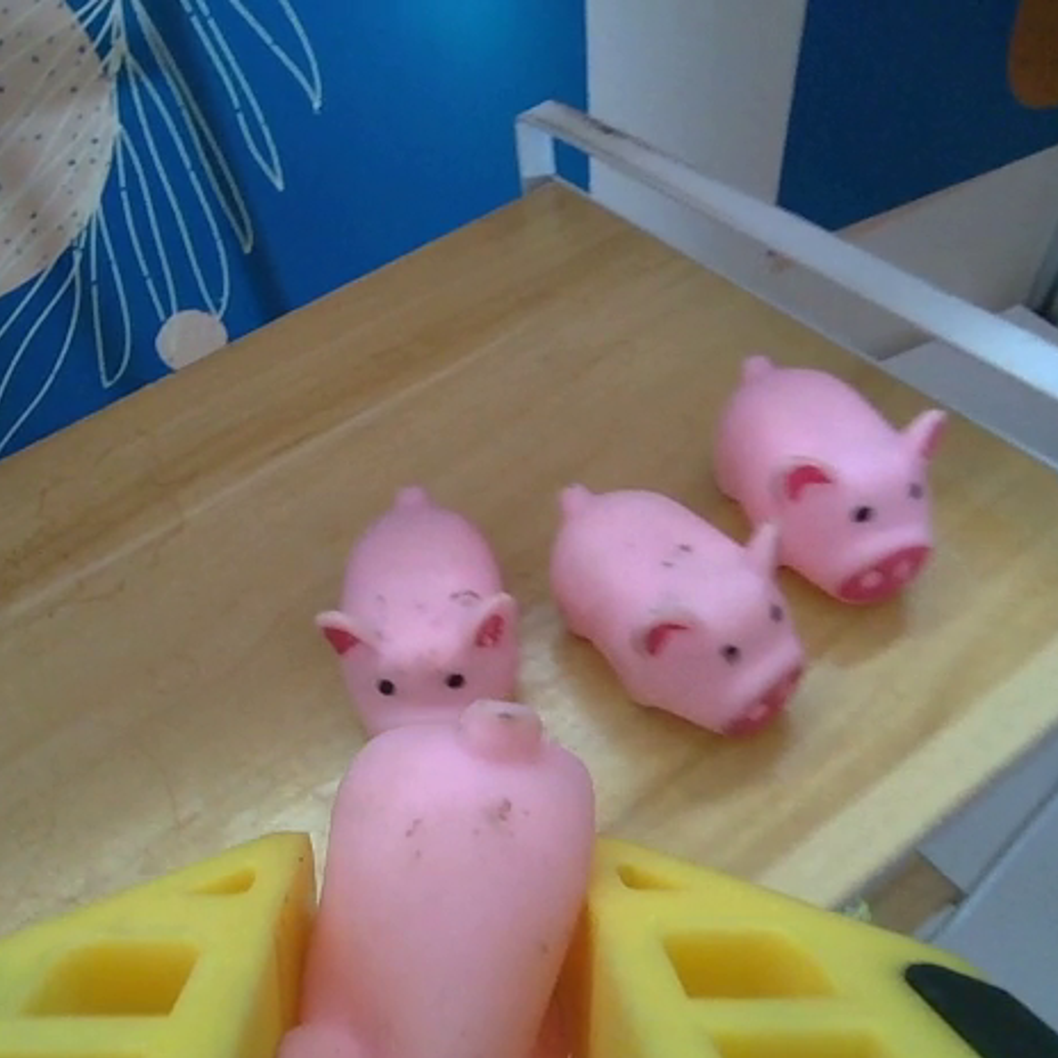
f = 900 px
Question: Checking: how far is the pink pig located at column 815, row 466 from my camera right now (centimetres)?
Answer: about 15.2 centimetres

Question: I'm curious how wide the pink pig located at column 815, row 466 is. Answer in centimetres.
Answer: about 3.9 centimetres

